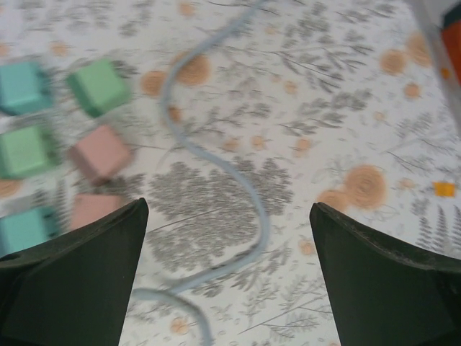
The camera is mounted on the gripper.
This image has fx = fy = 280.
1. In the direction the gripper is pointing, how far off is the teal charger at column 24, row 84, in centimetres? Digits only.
14.7
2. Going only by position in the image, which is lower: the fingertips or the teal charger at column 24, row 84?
the fingertips
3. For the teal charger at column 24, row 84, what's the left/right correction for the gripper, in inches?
7.5 to the left
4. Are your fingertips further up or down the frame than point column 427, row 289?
up
